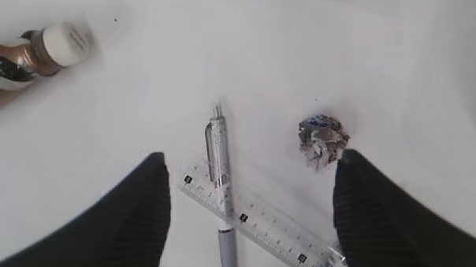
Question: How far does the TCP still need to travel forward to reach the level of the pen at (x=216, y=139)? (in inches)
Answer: The approach-axis offset between the TCP and the pen at (x=216, y=139) is 5.9 in.

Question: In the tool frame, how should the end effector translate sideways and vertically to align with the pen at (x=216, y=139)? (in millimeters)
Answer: The in-plane displacement from the gripper axis to the pen at (x=216, y=139) amounts to 23 mm to the left and 88 mm down.

